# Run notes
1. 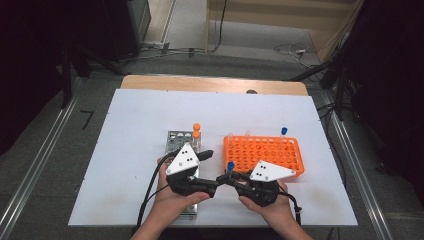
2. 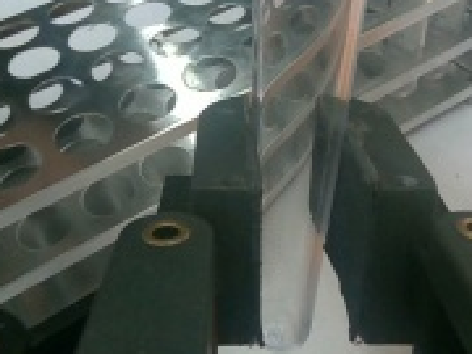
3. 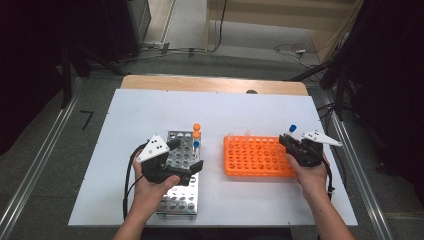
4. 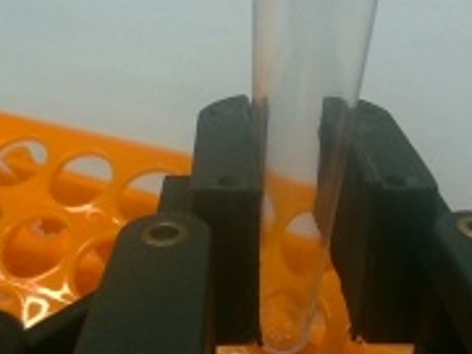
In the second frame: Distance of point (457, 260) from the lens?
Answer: 6.8 cm
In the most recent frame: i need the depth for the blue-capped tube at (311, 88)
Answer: 6.9 cm
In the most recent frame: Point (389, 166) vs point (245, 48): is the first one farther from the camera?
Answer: No
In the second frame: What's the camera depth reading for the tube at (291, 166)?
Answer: 7.6 cm
